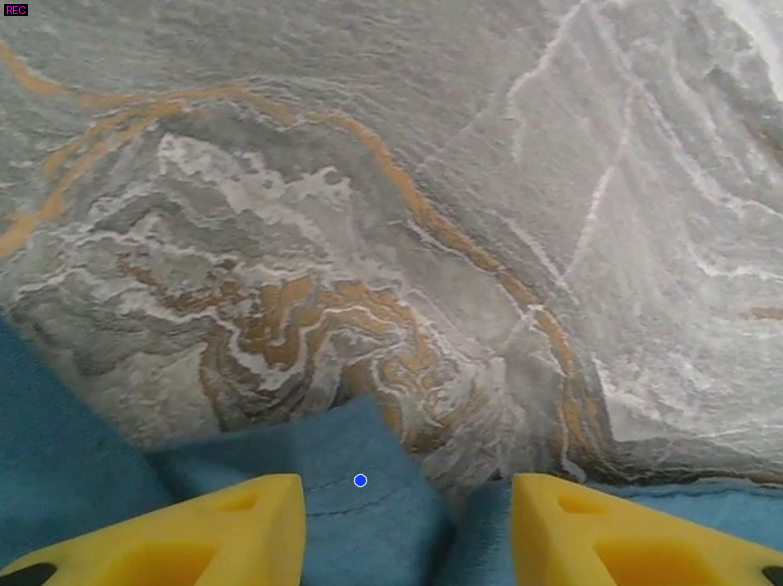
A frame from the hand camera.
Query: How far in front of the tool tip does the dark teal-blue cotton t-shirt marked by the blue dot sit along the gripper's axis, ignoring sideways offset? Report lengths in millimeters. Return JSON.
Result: {"answer_mm": 17}
